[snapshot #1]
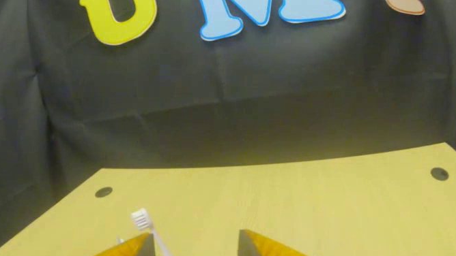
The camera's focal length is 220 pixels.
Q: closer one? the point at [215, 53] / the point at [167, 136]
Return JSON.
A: {"value": "point at [215, 53]"}
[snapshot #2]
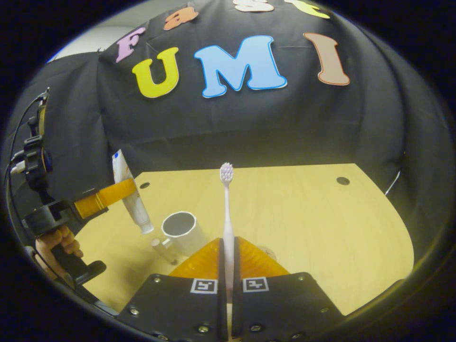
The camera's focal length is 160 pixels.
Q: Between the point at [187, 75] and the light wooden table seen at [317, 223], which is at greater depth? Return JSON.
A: {"value": "point at [187, 75]"}
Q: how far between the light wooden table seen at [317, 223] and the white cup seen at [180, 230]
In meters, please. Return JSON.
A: {"value_m": 0.35}
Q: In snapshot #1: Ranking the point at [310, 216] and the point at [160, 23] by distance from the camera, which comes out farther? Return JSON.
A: {"value": "point at [160, 23]"}
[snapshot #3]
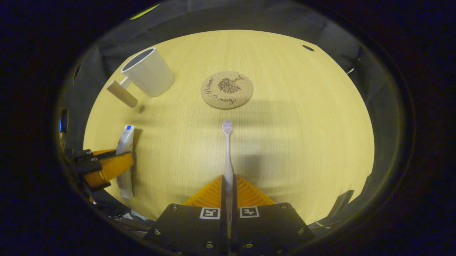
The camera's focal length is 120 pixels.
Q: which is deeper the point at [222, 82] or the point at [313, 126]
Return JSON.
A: {"value": "point at [222, 82]"}
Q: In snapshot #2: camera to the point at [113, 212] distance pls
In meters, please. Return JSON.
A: {"value_m": 0.49}
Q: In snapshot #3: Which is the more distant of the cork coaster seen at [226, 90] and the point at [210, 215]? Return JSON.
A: {"value": "cork coaster seen at [226, 90]"}
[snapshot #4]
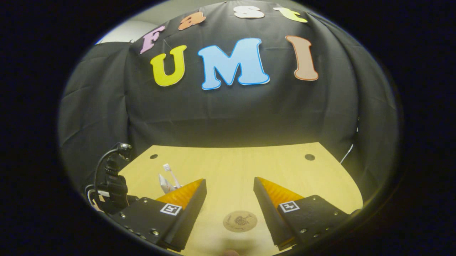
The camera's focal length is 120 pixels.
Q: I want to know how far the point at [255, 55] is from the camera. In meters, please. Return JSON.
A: {"value_m": 0.44}
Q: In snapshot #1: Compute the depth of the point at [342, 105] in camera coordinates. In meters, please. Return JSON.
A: {"value_m": 0.48}
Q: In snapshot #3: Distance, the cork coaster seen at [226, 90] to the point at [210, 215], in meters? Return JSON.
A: {"value_m": 0.20}
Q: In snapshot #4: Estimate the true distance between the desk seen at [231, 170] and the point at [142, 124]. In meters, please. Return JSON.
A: {"value_m": 0.80}
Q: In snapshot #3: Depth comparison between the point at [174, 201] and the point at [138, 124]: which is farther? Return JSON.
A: {"value": "point at [138, 124]"}
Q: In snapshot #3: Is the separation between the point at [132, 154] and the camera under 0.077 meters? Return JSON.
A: {"value": false}
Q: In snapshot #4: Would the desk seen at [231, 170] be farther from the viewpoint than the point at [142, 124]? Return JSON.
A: {"value": false}
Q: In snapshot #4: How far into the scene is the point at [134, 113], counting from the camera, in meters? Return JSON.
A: {"value_m": 0.72}
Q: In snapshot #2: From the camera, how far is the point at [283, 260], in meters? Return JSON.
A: {"value_m": 0.26}
